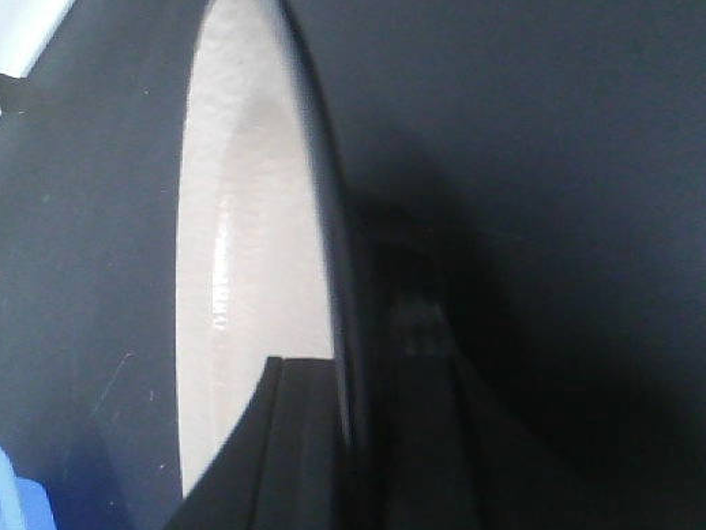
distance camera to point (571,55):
8 inches
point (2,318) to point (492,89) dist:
15 inches
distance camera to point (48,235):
17 inches
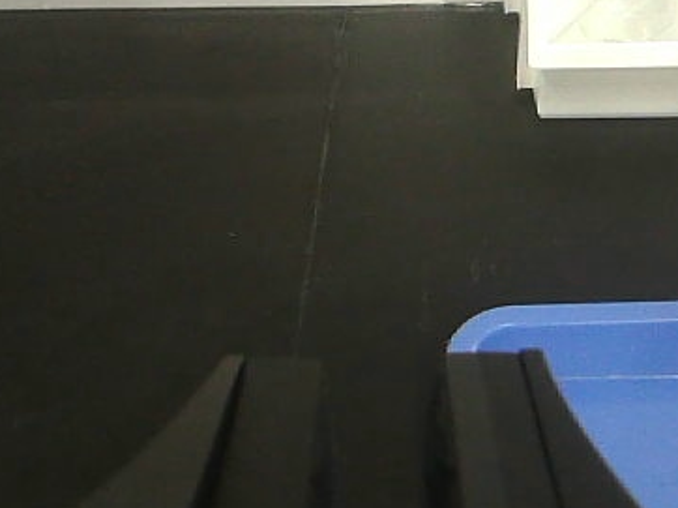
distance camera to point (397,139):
25 inches
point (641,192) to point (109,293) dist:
13 inches
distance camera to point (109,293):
21 inches
